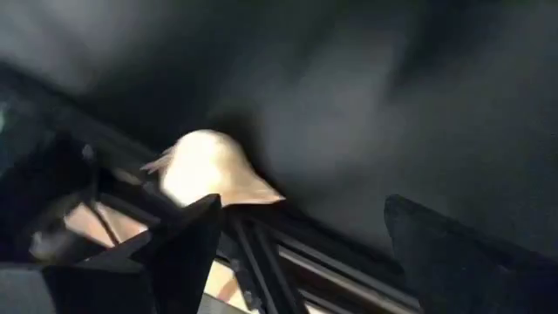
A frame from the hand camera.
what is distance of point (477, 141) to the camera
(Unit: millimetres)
141
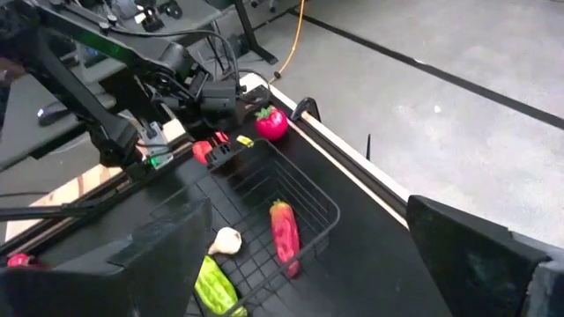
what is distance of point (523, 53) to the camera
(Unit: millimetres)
1877
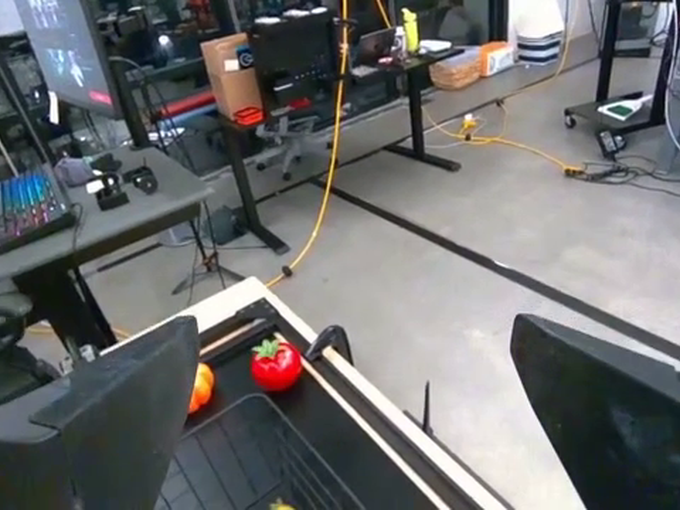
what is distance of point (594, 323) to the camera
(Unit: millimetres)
1864
